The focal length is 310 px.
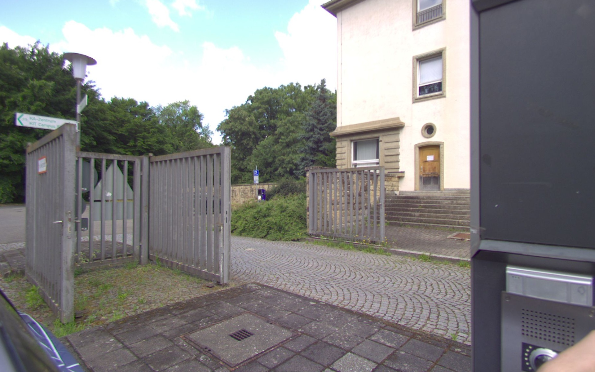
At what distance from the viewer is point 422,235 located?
9897 mm

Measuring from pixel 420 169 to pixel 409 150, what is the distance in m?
1.07

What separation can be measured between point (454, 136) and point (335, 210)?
7.76 metres

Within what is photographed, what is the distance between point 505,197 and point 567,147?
119 inches

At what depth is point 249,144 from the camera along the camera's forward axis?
161 ft

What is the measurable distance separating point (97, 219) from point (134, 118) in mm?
52111

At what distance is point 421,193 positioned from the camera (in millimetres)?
14393

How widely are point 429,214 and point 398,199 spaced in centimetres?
192

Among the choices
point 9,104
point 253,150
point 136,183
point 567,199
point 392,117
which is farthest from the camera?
point 253,150

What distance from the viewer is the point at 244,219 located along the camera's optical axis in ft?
40.3

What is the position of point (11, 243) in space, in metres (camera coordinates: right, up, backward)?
(-8.54, -1.73, -9.39)

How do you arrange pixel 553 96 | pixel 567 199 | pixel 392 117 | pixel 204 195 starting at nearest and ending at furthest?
pixel 204 195
pixel 567 199
pixel 553 96
pixel 392 117

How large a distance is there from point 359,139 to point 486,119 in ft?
20.1

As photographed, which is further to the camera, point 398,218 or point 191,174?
point 398,218

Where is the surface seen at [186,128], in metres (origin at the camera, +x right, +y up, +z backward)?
(-24.60, 12.67, -71.37)

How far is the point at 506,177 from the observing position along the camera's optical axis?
12.5 meters

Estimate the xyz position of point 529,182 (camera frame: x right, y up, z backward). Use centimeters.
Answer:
(920, 10, -1201)

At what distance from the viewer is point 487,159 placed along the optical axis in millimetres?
13118

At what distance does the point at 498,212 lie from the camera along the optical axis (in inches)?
410

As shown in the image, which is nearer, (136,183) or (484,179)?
(136,183)

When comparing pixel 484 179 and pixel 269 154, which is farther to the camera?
pixel 269 154

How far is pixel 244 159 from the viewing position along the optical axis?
2155 inches

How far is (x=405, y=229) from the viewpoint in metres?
11.2
